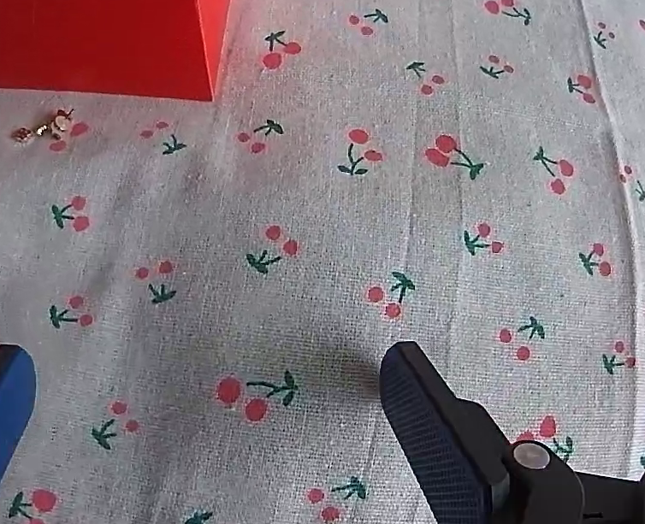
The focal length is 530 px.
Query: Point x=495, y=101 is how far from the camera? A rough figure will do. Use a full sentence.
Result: In this image, the depth of point x=495, y=101 is roughly 163 millimetres.
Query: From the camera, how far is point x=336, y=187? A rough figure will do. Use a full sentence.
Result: The distance between the lens and point x=336, y=187 is 148 millimetres.
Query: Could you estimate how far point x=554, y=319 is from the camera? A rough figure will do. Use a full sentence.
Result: The depth of point x=554, y=319 is 142 millimetres.
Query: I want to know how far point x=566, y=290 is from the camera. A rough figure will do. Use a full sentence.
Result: Seen from the camera, point x=566, y=290 lies at a depth of 144 millimetres.
